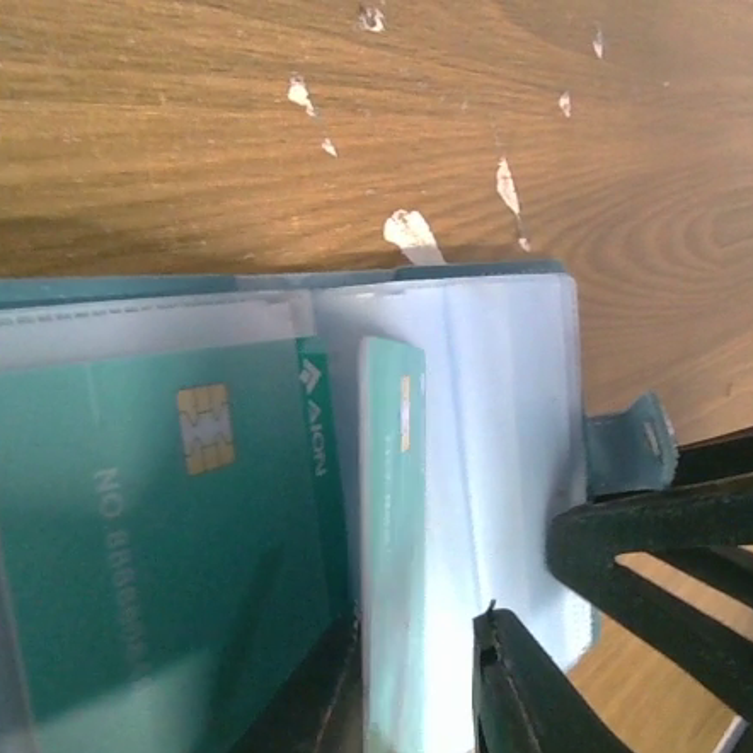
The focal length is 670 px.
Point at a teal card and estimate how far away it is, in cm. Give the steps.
Position in the image: (164, 486)
Opposite edges: (7, 602), (346, 559)
Span in the image = √((346 − 7)² + (602 − 559)²) = 342 px
True span ≈ 5.2 cm
Depth = focal length × true span / span in the image = 670 × 5.2 / 342 = 10.2 cm
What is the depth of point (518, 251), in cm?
16.2
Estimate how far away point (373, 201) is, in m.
0.13
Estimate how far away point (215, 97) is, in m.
0.10
